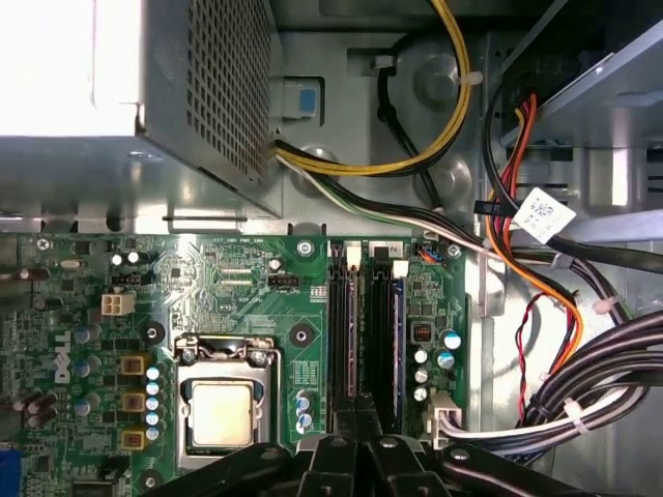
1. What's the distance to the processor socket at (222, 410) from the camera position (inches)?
7.8 in
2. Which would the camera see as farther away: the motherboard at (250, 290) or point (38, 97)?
the motherboard at (250, 290)
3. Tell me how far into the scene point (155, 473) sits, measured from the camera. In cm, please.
20.4 cm
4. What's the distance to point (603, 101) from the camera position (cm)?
14.6 cm
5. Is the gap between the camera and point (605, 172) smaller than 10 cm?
no
